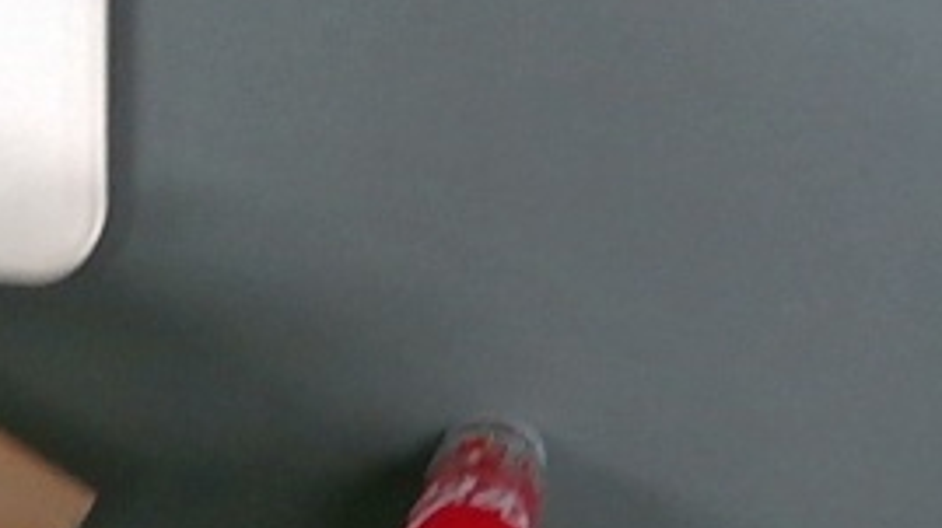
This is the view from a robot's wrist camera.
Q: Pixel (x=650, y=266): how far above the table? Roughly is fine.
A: Its height is 0.00 m.
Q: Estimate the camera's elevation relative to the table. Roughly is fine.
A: It's 0.59 m up.
